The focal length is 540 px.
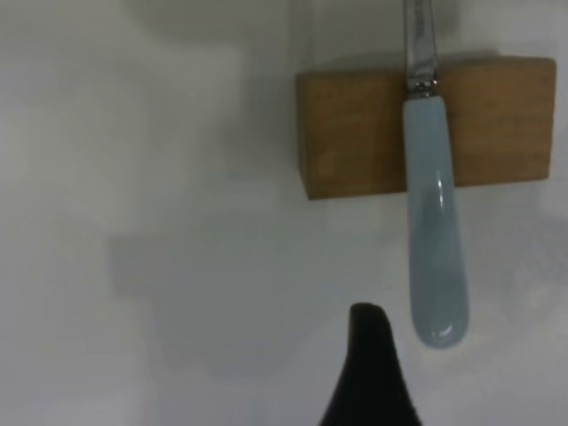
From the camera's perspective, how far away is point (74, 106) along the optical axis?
0.559 feet

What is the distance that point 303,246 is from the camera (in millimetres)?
187

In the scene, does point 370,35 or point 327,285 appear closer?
point 370,35

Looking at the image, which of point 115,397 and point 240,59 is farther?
point 115,397

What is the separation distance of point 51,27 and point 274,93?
6.9 centimetres

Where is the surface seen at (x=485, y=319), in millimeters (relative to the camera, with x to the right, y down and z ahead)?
(71, 36, 199)

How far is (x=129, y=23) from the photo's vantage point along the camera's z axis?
165 mm

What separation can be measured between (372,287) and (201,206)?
0.066 metres

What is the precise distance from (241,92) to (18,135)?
0.233 ft

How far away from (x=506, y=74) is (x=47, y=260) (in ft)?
0.496

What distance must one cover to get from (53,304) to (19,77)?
75 millimetres

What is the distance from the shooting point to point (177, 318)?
7.53 inches

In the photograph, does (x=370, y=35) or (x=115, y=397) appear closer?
(x=370, y=35)

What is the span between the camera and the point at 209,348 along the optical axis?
0.195 meters

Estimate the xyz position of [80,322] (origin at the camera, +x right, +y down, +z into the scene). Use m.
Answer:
(-0.072, 0.036, 0.190)

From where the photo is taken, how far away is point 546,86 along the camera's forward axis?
142 millimetres

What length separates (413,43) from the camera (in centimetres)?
13.5

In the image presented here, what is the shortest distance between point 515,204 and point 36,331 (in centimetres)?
17.0

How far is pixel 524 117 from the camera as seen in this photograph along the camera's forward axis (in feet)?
0.470

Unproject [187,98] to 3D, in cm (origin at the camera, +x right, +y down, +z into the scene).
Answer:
(-3.2, -3.8, 17.2)

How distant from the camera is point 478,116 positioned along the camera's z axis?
0.144m
